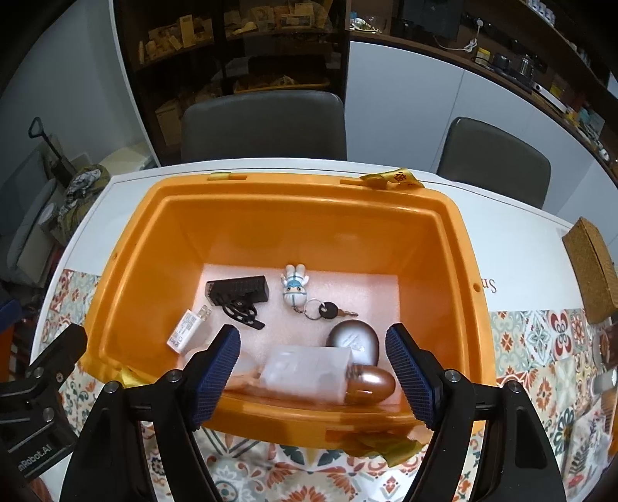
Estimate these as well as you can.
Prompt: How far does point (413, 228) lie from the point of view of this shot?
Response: 21.1 centimetres

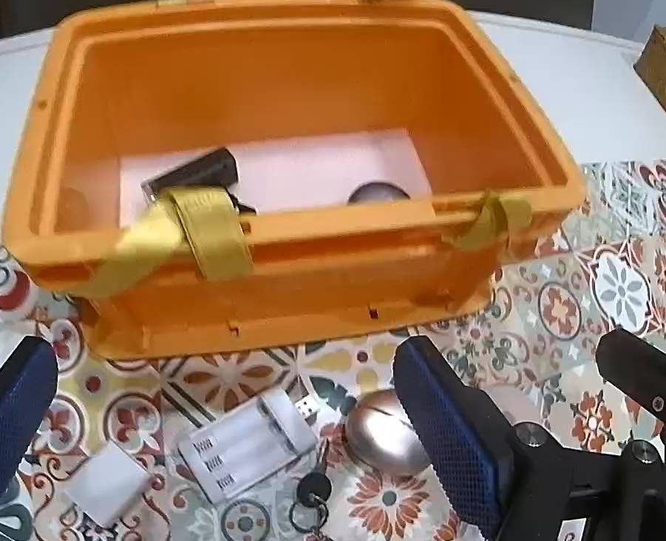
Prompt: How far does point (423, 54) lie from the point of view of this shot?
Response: 32.4 centimetres

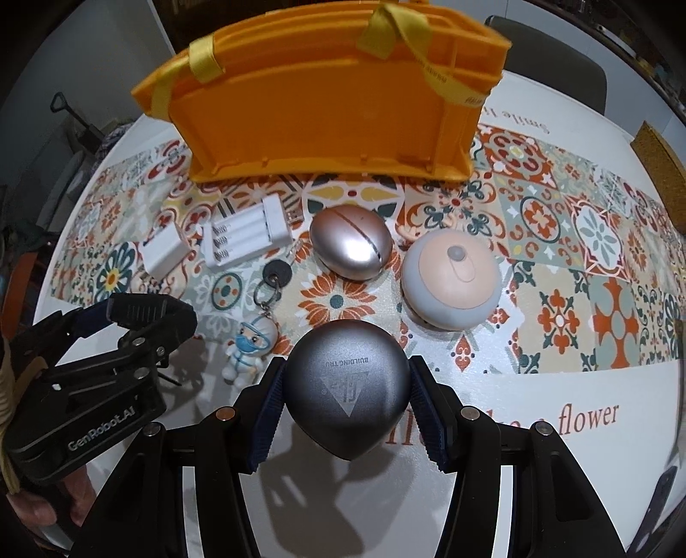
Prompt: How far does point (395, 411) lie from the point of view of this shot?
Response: 9.5 centimetres

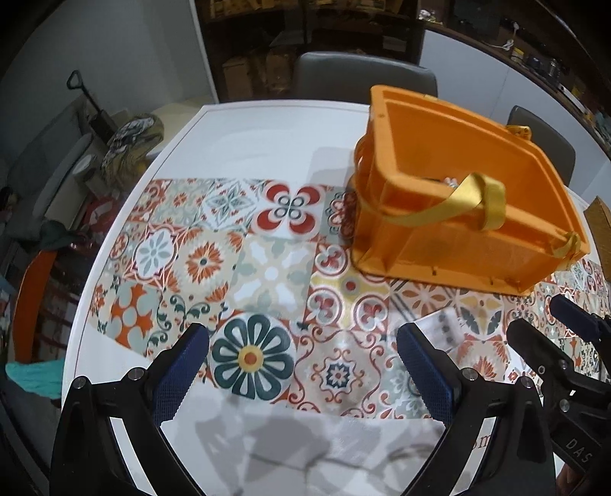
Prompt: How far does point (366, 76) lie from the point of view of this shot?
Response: 43.7 centimetres

